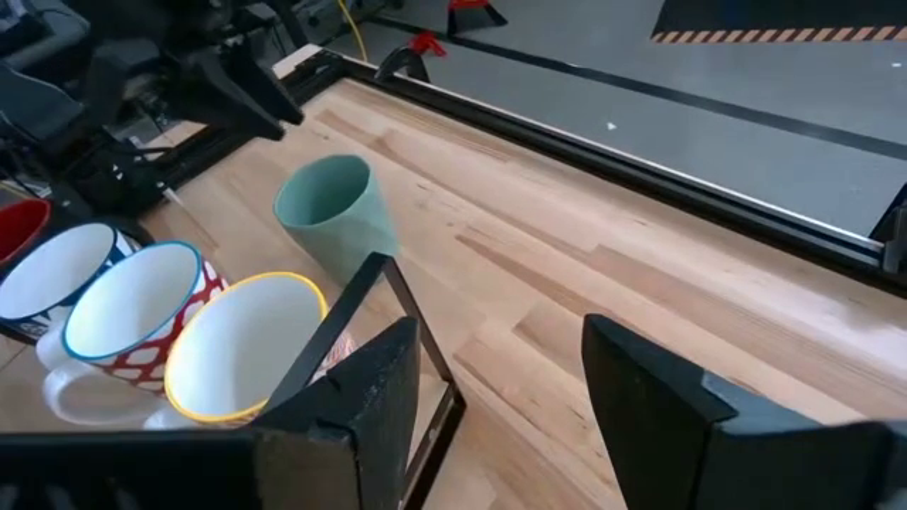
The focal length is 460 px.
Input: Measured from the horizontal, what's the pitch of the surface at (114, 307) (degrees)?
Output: 10
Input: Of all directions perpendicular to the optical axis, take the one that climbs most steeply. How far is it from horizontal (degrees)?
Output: 42
